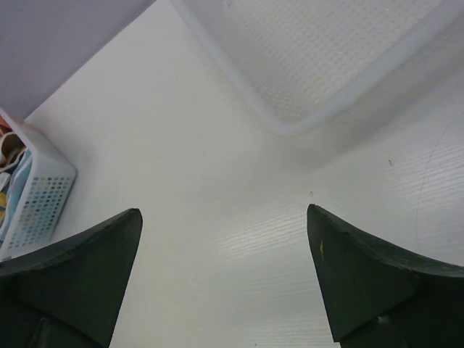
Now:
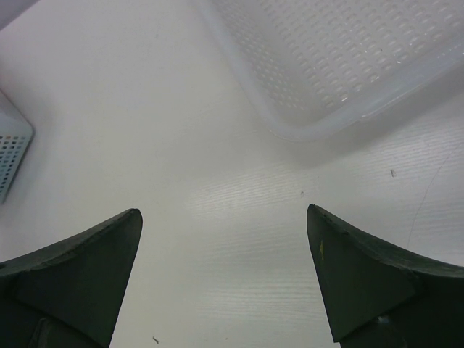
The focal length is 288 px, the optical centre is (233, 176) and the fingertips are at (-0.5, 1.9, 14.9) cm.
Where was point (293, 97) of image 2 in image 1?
[291, 107]
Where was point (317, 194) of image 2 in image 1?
[321, 198]
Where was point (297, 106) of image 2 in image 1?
[295, 113]
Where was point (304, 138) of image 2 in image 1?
[297, 131]
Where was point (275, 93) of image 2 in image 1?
[273, 103]
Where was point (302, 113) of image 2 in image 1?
[299, 117]
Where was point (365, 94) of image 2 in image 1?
[347, 87]
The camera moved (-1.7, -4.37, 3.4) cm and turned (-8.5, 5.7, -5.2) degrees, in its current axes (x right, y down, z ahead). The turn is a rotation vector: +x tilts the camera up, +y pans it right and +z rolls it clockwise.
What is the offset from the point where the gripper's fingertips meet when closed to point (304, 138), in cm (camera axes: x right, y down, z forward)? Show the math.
In image 1: (297, 131)
Lens distortion: small
With the camera's turn undone = (297, 131) rotated by (8.5, -5.7, 5.2) degrees = (275, 92)
Parallax in y = 92 - 138 = -46 px
Pixels from centre = 92 - 176 = -84 px
Depth = (focal length × move down - pixels from centre × move ahead) / parallax = (288 × (-4.37) - (-84) × 3.4) / (-46) = (-1258.56 - (-285.6)) / (-46) = -972.96 / (-46) = 21.2 cm
Right of the camera = (x - centre x) × depth / focal length = (304 - 233) × 21.2 / 288 = 5.2 cm
Down from the camera = (y - centre y) × depth / focal length = (138 - 176) × 21.2 / 288 = -2.8 cm
Offset = (right, down, depth) - fingertips = (5.2, -2.8, 21.2) - (-0.5, 1.9, 14.9) = (5.7, -4.7, 6.3) cm
Between the fingers? no
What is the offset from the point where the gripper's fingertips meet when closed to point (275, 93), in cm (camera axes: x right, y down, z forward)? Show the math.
In image 1: (273, 103)
Lens distortion: small
With the camera's turn undone = (273, 103) rotated by (8.5, -5.7, 5.2) degrees = (254, 59)
Parallax in y = 59 - 93 = -34 px
Pixels from centre = 59 - 176 = -117 px
Depth = (focal length × move down - pixels from centre × move ahead) / parallax = (288 × (-4.37) - (-117) × 3.4) / (-34) = (-1258.56 - (-397.8)) / (-34) = -860.76 / (-34) = 25.3 cm
Right of the camera = (x - centre x) × depth / focal length = (275 - 233) × 25.3 / 288 = 3.7 cm
Down from the camera = (y - centre y) × depth / focal length = (93 - 176) × 25.3 / 288 = -7.3 cm
Offset = (right, down, depth) - fingertips = (3.7, -7.3, 25.3) - (-0.5, 1.9, 14.9) = (4.2, -9.2, 10.4) cm
Between the fingers? no
